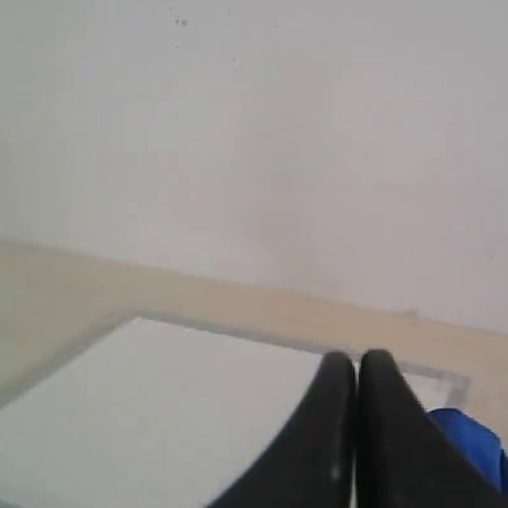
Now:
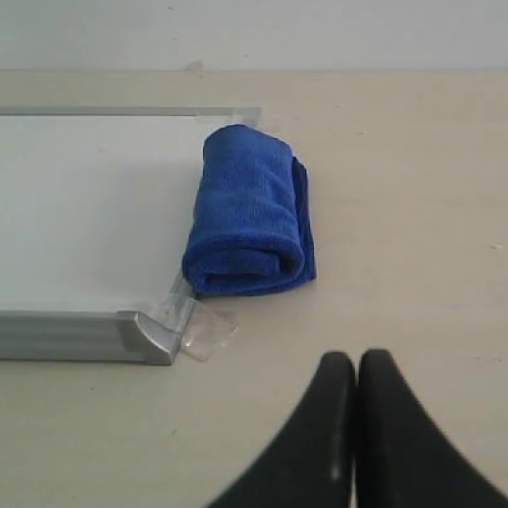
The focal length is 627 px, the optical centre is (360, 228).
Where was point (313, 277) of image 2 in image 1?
out of view
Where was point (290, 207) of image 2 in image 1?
out of view
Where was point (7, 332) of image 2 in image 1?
out of view
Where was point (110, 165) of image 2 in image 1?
hidden
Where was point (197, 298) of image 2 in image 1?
out of view
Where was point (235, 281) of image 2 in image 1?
out of view
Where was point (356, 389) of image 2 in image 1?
on the gripper
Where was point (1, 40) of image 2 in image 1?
[259, 267]
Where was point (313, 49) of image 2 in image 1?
out of view
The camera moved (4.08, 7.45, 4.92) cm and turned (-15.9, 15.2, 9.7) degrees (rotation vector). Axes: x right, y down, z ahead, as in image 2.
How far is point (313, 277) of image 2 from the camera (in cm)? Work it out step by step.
In image 1: out of view, so can't triangulate
Estimated depth ≈ 39.9 cm
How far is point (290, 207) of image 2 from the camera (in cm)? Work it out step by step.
In image 1: out of view, so can't triangulate
Estimated depth ≈ 41.6 cm
